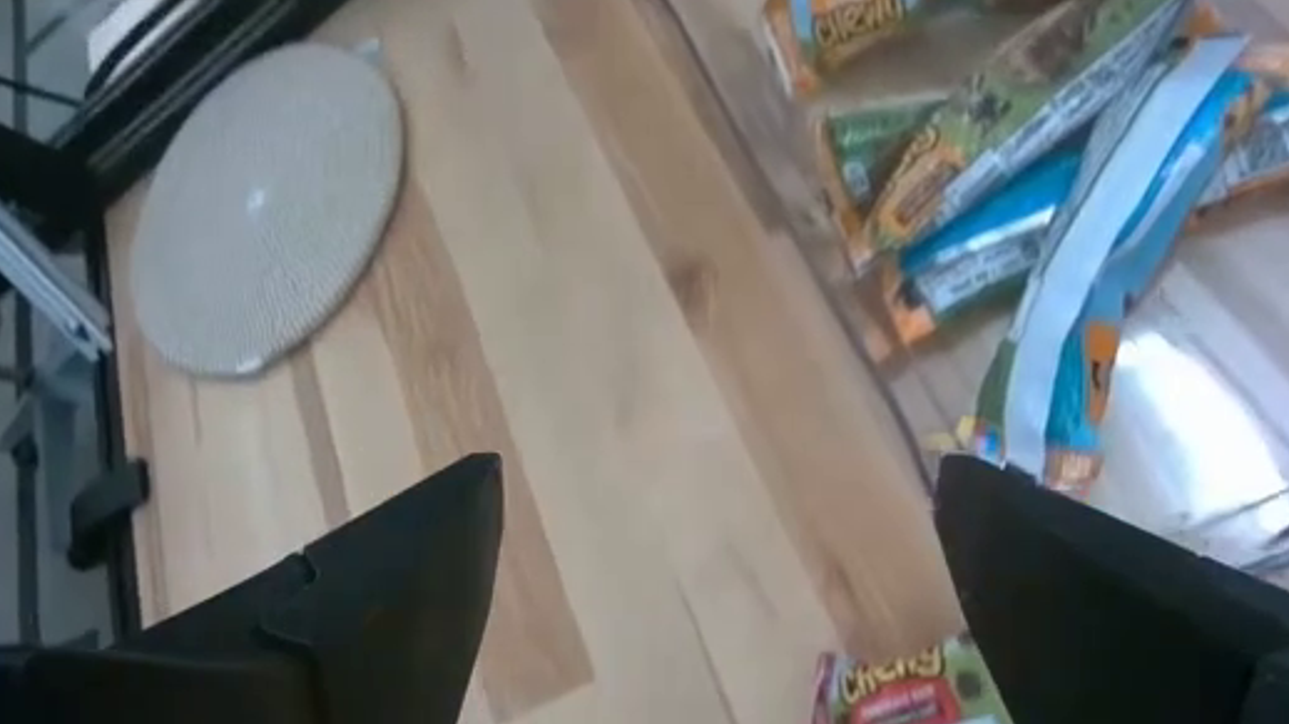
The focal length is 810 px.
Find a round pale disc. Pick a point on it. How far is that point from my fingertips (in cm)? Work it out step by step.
Where the fingertips would meet: at (723, 482), depth ≈ 10.9 cm
Round pale disc: at (272, 207), depth ≈ 43.3 cm
Ahead = object depth - fingertip depth = 43.3 - 10.9 = 32.4 cm
Right of the fingertips ≈ -21.1 cm
Down from the fingertips ≈ -9.2 cm
Straight-line distance = √(ahead² + right² + down²) = √(32.4² + (-21.1)² + (-9.2)²) = 39.7 cm
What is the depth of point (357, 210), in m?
0.41
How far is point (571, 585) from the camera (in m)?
0.30
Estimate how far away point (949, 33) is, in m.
0.28
